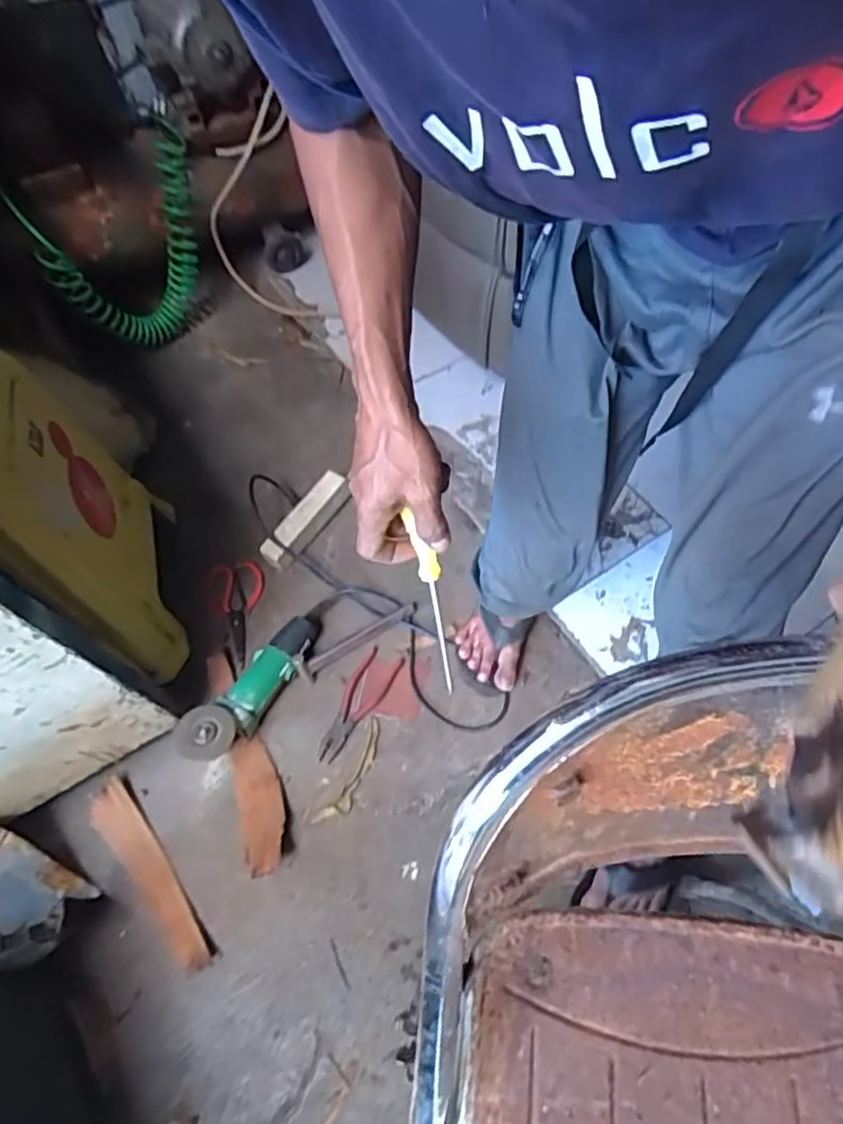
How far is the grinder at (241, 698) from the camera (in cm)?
99.5
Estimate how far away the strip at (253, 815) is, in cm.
94.3
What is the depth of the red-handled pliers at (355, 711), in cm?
103.2
